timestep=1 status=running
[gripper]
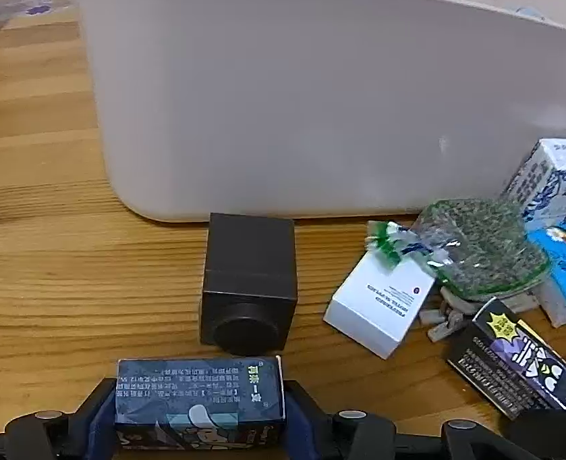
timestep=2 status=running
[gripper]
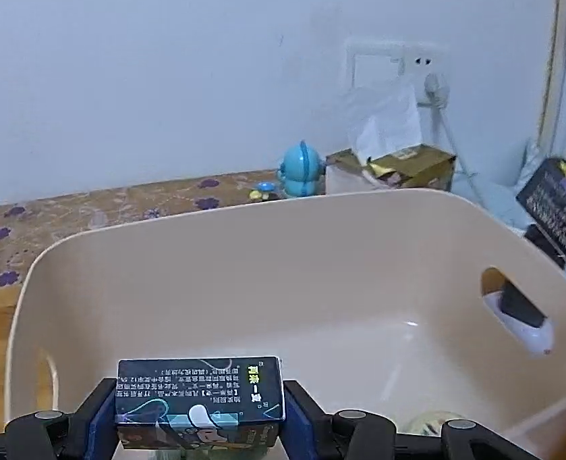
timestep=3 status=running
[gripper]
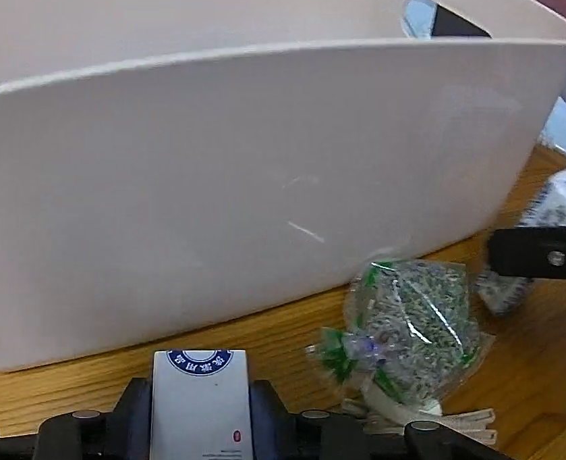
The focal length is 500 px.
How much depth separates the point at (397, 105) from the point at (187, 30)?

approximately 16.4 centimeters

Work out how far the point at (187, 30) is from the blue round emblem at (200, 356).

approximately 23.5 centimeters

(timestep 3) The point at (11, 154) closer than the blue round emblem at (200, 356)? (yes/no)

yes

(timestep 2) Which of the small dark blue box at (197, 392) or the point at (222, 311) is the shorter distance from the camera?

the small dark blue box at (197, 392)

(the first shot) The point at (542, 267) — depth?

approximately 21.5 centimeters

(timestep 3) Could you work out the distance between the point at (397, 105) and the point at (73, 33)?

approximately 21.7 centimeters

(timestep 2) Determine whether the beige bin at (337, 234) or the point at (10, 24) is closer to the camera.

the beige bin at (337, 234)

